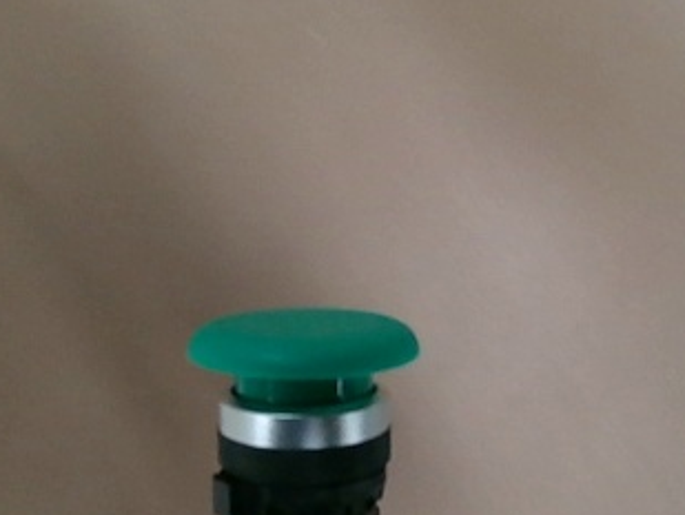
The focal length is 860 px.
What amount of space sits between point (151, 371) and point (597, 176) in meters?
0.225

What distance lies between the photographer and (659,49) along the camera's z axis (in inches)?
15.56

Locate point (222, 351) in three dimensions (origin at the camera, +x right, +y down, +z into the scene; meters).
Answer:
(-0.020, 0.016, 0.142)

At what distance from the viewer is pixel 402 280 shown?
15.61 inches

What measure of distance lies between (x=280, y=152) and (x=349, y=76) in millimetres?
47

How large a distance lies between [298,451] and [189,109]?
0.295m

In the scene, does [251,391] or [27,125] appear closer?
[251,391]

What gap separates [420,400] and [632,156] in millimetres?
149

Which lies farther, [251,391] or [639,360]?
[639,360]

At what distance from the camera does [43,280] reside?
40.5 centimetres

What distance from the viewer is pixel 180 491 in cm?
39.7

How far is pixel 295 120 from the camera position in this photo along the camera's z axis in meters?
0.403

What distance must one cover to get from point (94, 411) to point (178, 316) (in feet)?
0.196

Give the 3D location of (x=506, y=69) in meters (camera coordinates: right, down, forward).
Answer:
(0.076, -0.086, 0.399)

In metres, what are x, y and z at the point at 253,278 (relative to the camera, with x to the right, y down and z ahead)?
(-0.041, 0.010, 0.400)

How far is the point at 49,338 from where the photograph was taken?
1.325 feet

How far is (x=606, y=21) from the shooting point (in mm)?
397

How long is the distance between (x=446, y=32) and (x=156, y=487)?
0.251 metres

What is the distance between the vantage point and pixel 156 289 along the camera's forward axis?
40.2 centimetres

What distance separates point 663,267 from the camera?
1.281 ft
